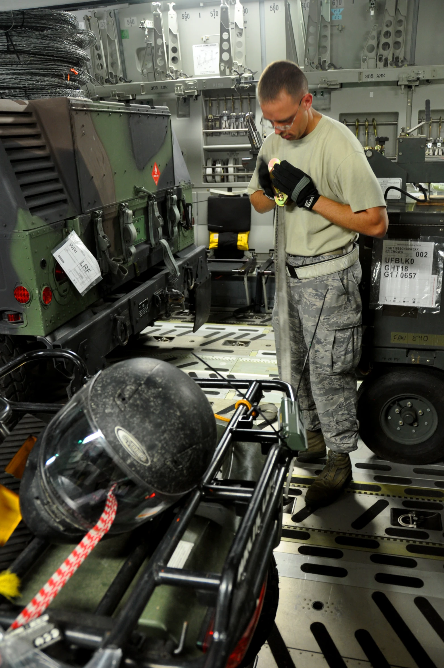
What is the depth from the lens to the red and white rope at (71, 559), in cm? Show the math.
Opposite edges: (116, 483), (11, 629)
Physical span across the view ≈ 36.2 cm
Span in the image = √((116 − 11)² + (629 − 483)²) = 180 px
Focal length ≈ 560 px
Depth = focal length × physical span / span in the image = 560 × 36.2 / 180 = 112.6 cm
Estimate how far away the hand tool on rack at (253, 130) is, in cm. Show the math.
Opposite edges: (246, 113), (257, 152)
Physical span across the view ≈ 33.9 cm
Span in the image = √((257 − 246)² + (152 − 113)²) = 41 px
Depth = focal length × physical span / span in the image = 560 × 33.9 / 41 = 463.0 cm
